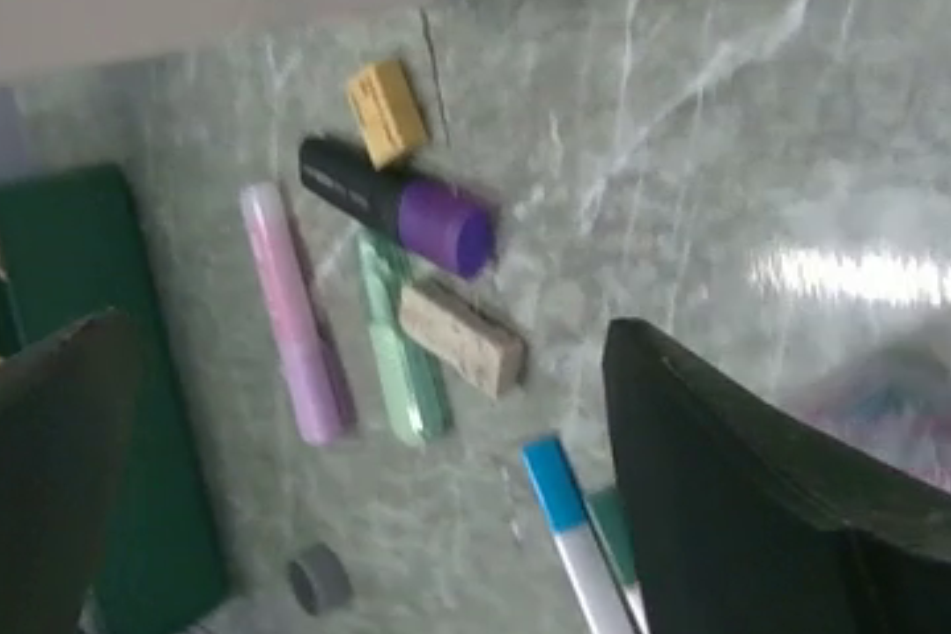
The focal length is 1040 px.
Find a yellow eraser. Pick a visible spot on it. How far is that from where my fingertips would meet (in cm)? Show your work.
Where the fingertips would meet: at (363, 337), depth ≈ 14.9 cm
Yellow eraser: at (384, 101), depth ≈ 36.0 cm
Ahead = object depth - fingertip depth = 36.0 - 14.9 = 21.1 cm
Right of the fingertips ≈ 0.0 cm
Down from the fingertips ≈ -5.5 cm
Total distance = √(ahead² + right² + down²) = √(21.1² + 0.0² + (-5.5)²) = 21.8 cm
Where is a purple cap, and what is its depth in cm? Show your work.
Location: (442, 225)
Opposite edges: (400, 204), (492, 250)
Span in the image = √((492 - 400)² + (250 - 204)²) = 103 px
Physical span ≈ 3.6 cm
Depth = focal length × physical span / span in the image = 1040 × 3.6 / 103 = 36.3 cm
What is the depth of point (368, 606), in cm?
49.6
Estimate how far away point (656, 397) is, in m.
0.114
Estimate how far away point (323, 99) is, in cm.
41.5
